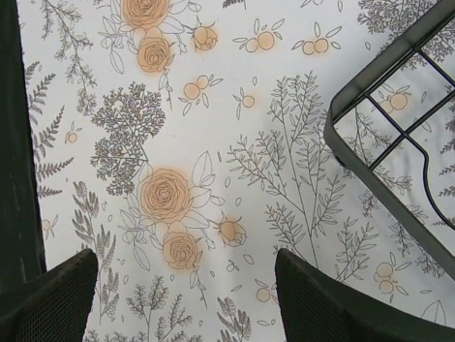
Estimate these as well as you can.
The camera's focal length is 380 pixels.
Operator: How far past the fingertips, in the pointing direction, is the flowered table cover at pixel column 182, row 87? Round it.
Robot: The flowered table cover at pixel column 182, row 87 is 16 centimeters ahead.
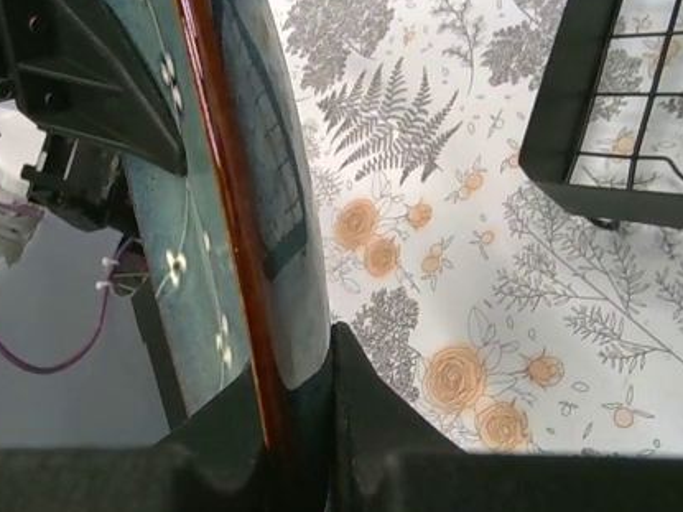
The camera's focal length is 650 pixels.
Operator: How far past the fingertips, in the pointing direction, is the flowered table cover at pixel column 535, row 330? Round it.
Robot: The flowered table cover at pixel column 535, row 330 is 12 centimeters ahead.
